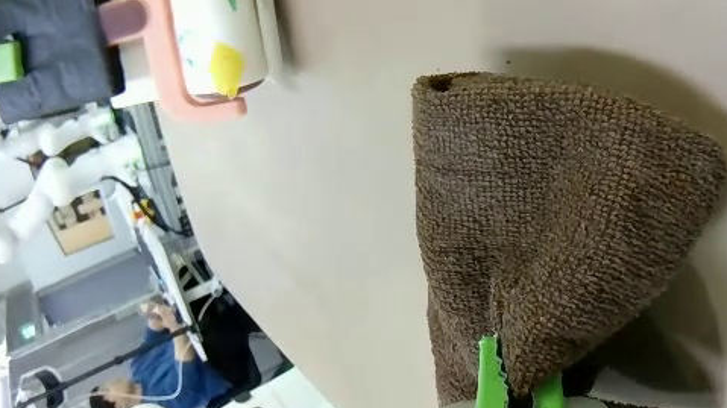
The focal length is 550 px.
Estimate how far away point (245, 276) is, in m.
0.602
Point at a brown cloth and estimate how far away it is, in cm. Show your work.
Location: (566, 197)
Opposite edges: (565, 83), (580, 359)
Size in pixels = √((580 − 565)² + (359 − 83)²) = 276 px
Real size ≈ 6.4 cm
Depth = focal length × real size / size in pixels = 550 × 6.4 / 276 = 12.8 cm
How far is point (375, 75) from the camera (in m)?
0.237
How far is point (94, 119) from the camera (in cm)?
206.0
